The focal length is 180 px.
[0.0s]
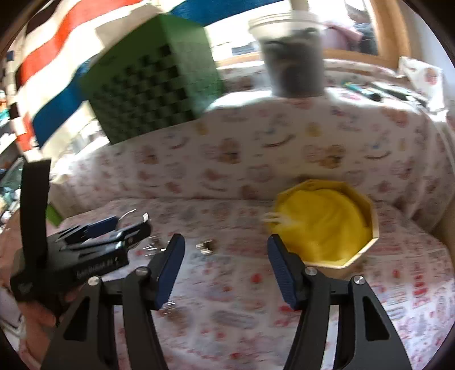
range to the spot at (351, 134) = 15 cm
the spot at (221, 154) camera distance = 22 cm
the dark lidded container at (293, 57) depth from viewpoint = 13 cm
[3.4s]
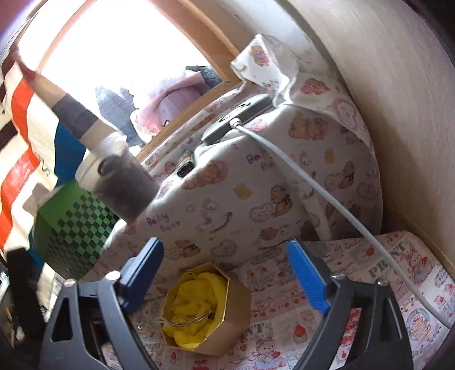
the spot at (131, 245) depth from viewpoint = 21 cm
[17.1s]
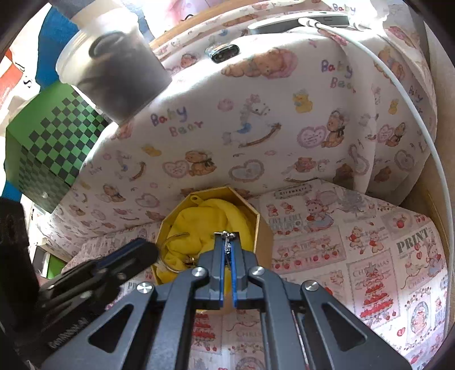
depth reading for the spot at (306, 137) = 13 cm
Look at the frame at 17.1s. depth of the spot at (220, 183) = 19 cm
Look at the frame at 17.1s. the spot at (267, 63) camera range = 9 cm
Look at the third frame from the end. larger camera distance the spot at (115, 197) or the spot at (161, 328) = the spot at (115, 197)
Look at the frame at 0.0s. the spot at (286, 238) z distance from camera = 16 cm
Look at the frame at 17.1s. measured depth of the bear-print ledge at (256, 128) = 13 cm
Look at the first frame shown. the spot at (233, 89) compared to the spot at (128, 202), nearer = the spot at (233, 89)
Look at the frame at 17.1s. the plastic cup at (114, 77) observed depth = 10 cm
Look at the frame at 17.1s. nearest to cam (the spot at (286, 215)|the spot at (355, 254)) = the spot at (355, 254)
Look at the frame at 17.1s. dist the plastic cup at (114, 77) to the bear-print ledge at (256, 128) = 13 cm
